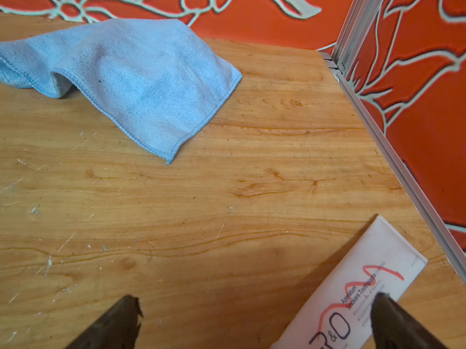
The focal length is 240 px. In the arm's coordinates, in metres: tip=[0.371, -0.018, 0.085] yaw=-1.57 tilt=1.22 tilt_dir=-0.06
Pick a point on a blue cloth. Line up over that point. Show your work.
Blue cloth: pixel (148, 73)
Going straight down, the gripper lands at: (234, 344)
Offset right in the image ≈ -0.112 m
Offset up in the image ≈ 0.216 m
Image right, in the arm's axes = (cos(yaw), sin(yaw)) = (cos(-1.57), sin(-1.57)) = (0.001, -1.000)
Image up, in the arm's axes = (-sin(yaw), cos(yaw)) = (1.000, 0.001)
Move = offset right × image right + offset up × image up = -0.112 × (0.001, -1.000) + 0.216 × (1.000, 0.001) = (0.216, 0.112) m
Goal = tip + move = (0.371, -0.018) + (0.216, 0.112) = (0.587, 0.094) m
Length of the move = √(0.216² + 0.112²) = 0.243 m
Lined up already (within 0.02 m)? 0.243 ≥ 0.02, so no
